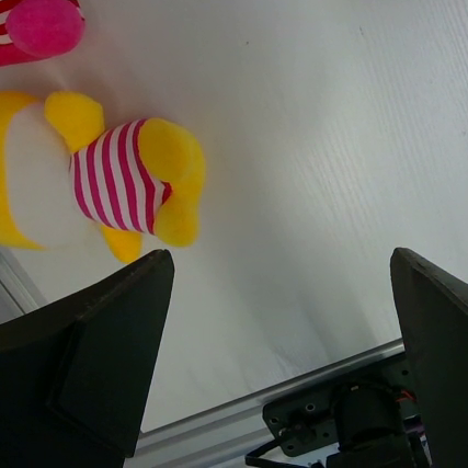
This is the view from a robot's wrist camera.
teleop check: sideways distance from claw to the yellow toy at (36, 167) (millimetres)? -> left: 160 millimetres
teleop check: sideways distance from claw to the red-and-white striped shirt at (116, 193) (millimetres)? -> left: 112 millimetres
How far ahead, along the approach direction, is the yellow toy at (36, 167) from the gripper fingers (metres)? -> about 0.115 metres
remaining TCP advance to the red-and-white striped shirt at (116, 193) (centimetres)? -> about 11.2 centimetres
